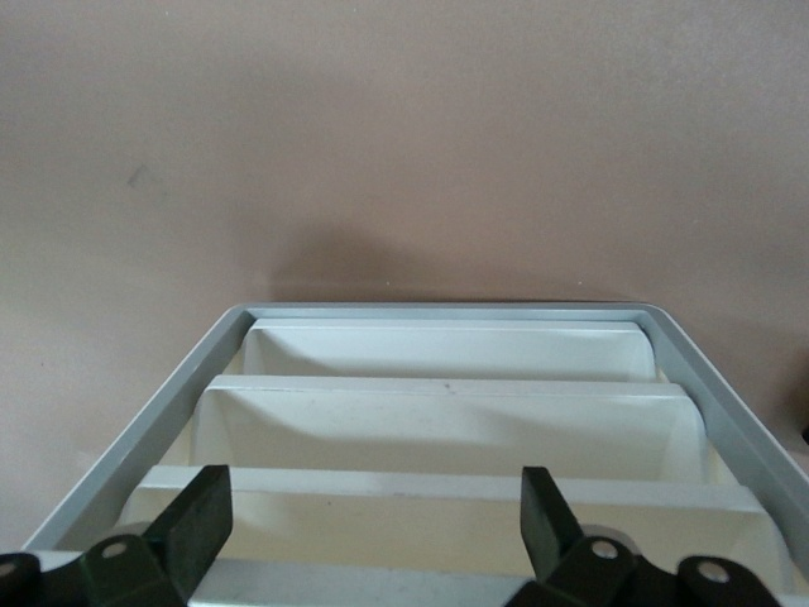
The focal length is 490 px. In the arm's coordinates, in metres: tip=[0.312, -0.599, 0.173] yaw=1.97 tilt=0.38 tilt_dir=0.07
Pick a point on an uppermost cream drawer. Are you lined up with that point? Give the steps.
Uppermost cream drawer: pixel (379, 584)
Where the gripper would land: (377, 494)
Error right in the image ~ 0.006 m
Error up in the image ~ -0.001 m
Image right, in the arm's axes = (cos(yaw), sin(yaw)) = (cos(1.97), sin(1.97)) = (-0.389, 0.921)
Image up, in the arm's axes = (-sin(yaw), cos(yaw)) = (-0.921, -0.389)
Move = error right * image right + error up * image up = 0.006 * (-0.389, 0.921) + (-0.001) * (-0.921, -0.389) = (-0.001, 0.006) m
Goal = tip + move = (0.312, -0.599) + (-0.001, 0.006) = (0.311, -0.593) m
Length of the move = sqrt((-0.001)**2 + 0.006**2) = 0.006 m
Lined up (within 0.02 m)? 0.006 < 0.02, so yes
